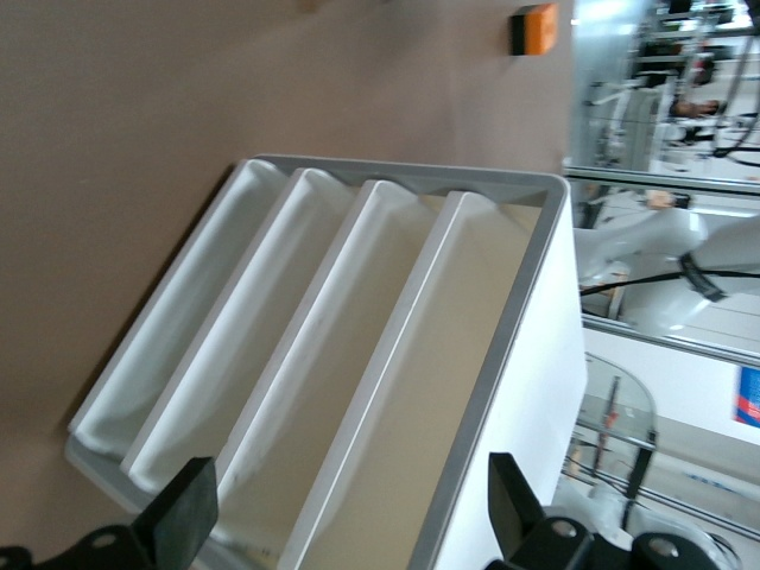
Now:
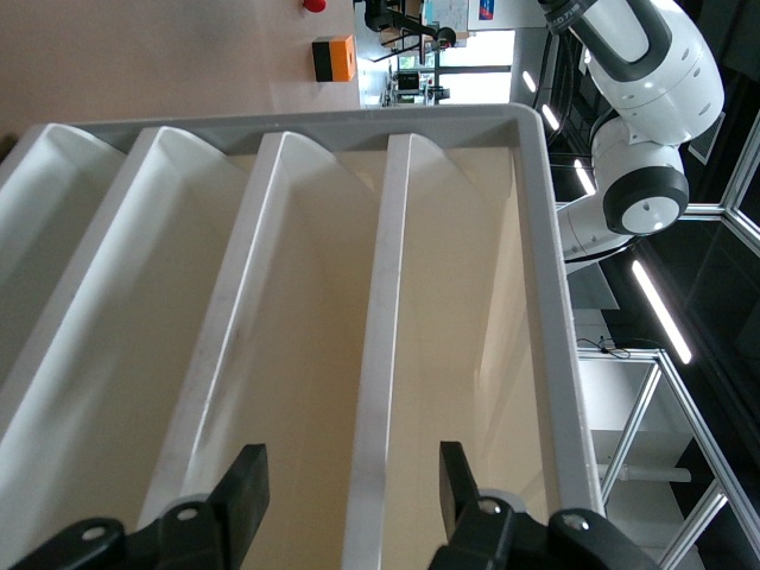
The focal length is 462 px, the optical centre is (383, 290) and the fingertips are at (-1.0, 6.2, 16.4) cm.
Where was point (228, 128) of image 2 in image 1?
[349, 171]
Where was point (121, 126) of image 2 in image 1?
[292, 160]
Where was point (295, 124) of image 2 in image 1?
[389, 174]
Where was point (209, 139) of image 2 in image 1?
[338, 175]
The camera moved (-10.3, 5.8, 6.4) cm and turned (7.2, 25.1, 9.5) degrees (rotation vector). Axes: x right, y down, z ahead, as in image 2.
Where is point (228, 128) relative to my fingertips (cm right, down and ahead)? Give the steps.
In image 1: (349, 171)
Lens distortion: small
Without the rotation = (349, 171) rotated by (-7.2, -25.1, -9.5) degrees = (110, 245)
Parallax in x = 110 − 228 = -118 px
Pixels from centre = 110 − 383 = -273 px
Depth = (focal length × move right − pixels from centre × move ahead) ÷ parallax = (462 × (-10.3) − (-273) × 6.4) ÷ (-118) = (-4758.6 − (-1747.2)) ÷ (-118) = -3011.4 ÷ (-118) = 25.5 cm
Right of the camera = (x − centre x) × depth ÷ focal length = (228 − 383) × 25.5 ÷ 462 = -8.6 cm
Down from the camera = (y − centre y) × depth ÷ focal length = (128 − 290) × 25.5 ÷ 462 = -8.9 cm
Offset = (right, down, depth) − fingertips = (-8.6, -8.9, 25.5) − (-1.0, 6.2, 16.4) = (-7.6, -15.1, 9.1) cm
Between the fingers? no
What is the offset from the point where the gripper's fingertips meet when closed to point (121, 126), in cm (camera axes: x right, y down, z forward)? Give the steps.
In image 1: (292, 160)
Lens distortion: small
Without the rotation = (292, 160) rotated by (-7.2, -25.1, -9.5) degrees = (30, 239)
Parallax in y = 239 − 126 = 113 px
Pixels from centre = 239 − 290 = -51 px
Depth = (focal length × move down − pixels from centre × move ahead) ÷ parallax = (462 × 5.8 − (-51) × 6.4) ÷ 113 = (2679.6 − (-326.4)) ÷ 113 = 3006 ÷ 113 = 26.6 cm
Right of the camera ≈ -15.3 cm
Down from the camera ≈ -9.6 cm
Offset = (right, down, depth) − fingertips = (-15.3, -9.6, 26.6) − (-1.0, 6.2, 16.4) = (-14.3, -15.8, 10.2) cm
Between the fingers? no
